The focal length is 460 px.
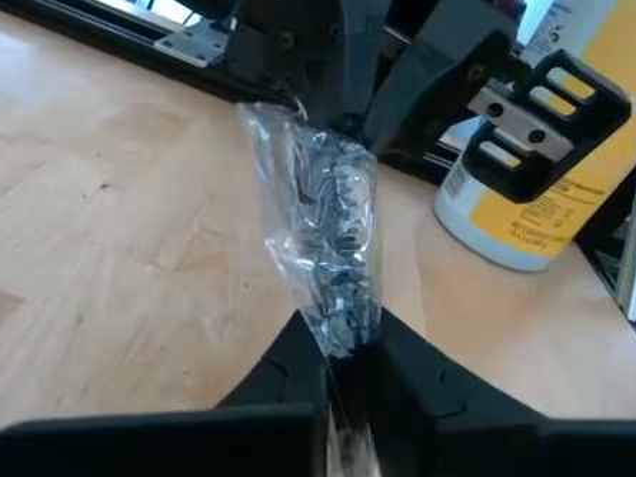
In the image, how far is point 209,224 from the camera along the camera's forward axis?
26.2cm

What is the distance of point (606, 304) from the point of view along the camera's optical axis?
369 millimetres

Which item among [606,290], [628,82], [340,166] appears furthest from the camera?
[606,290]

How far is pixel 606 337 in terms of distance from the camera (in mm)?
327

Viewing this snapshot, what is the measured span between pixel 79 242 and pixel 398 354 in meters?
0.187

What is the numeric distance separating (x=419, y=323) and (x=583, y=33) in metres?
0.201

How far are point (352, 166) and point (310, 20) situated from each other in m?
0.071

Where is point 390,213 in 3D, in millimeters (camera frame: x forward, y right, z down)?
(356, 55, -19)

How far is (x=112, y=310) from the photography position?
0.192 meters

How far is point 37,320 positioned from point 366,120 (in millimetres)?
149

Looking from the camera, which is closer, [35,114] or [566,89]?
[566,89]

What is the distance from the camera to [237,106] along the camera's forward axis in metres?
0.416

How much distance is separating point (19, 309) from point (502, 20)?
0.651 ft

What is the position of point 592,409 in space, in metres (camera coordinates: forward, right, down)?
(0.257, 0.150, 0.094)

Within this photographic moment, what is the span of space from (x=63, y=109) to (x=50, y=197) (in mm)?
106

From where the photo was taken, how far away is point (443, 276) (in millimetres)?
311

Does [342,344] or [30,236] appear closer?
[342,344]

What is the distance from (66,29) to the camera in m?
0.399

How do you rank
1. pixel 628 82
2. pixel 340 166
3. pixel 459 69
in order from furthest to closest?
1. pixel 628 82
2. pixel 459 69
3. pixel 340 166

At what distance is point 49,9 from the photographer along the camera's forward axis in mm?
395

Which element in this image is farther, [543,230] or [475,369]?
[543,230]

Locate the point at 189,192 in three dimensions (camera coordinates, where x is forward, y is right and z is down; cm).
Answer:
(28.1, -7.9, -2.9)

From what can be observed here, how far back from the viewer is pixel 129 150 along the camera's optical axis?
0.965ft
